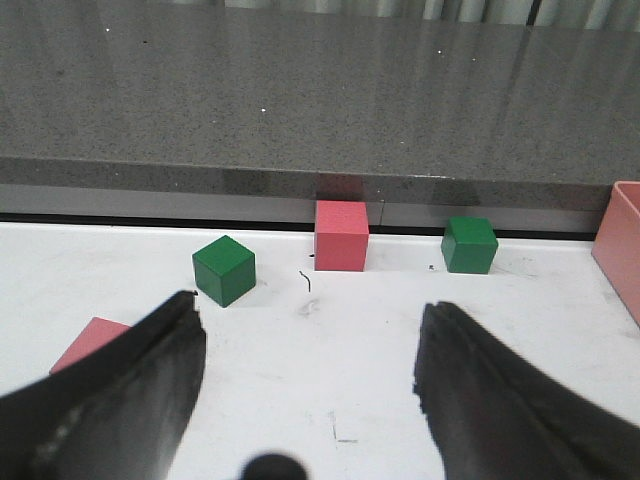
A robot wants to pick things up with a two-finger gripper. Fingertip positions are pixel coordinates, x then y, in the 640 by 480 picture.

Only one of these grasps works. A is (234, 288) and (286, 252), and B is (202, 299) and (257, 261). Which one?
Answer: B

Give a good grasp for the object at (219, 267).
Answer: [[193, 288], [259, 267]]

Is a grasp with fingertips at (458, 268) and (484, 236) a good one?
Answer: No

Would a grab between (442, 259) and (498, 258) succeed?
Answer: Yes

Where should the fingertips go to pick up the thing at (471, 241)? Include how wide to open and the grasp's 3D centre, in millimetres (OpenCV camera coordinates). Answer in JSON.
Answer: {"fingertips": [[430, 245], [505, 257]], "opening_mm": 88, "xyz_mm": [177, 40, 593]}

